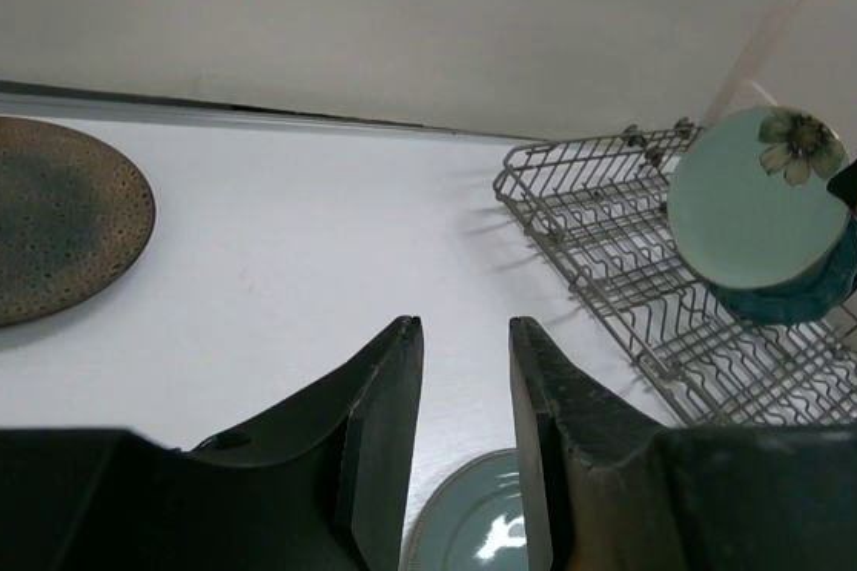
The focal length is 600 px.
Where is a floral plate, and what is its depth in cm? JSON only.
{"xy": [753, 214], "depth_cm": 63.8}
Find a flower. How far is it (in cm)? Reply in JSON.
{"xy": [805, 145], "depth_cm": 60.5}
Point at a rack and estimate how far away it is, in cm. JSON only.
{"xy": [585, 197], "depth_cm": 82.9}
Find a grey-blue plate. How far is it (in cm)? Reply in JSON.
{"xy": [467, 570], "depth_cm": 43.4}
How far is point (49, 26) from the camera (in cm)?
58.1
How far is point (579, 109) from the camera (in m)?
0.929
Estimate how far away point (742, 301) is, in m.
0.756
